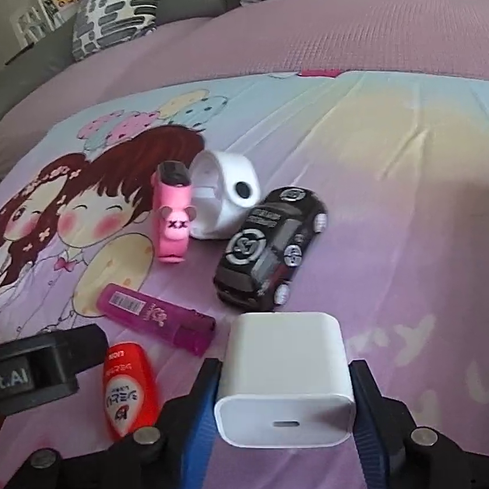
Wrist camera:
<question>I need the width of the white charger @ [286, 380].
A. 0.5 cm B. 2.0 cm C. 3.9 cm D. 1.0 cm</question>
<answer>C. 3.9 cm</answer>
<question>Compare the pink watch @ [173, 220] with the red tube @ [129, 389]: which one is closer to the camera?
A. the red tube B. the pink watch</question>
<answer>A. the red tube</answer>
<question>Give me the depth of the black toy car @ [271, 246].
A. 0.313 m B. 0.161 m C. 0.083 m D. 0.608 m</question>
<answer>B. 0.161 m</answer>
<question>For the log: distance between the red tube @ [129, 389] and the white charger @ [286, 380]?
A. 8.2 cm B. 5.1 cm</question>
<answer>A. 8.2 cm</answer>
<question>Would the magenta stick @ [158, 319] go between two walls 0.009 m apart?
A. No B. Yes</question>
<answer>A. No</answer>
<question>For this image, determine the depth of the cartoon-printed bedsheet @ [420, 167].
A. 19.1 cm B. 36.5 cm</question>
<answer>A. 19.1 cm</answer>
